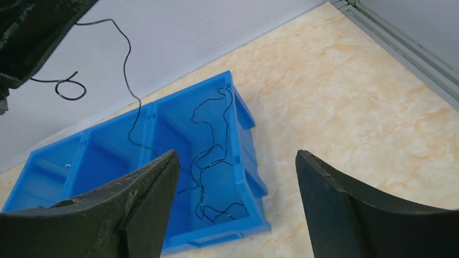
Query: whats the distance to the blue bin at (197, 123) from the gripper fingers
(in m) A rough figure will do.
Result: 0.35
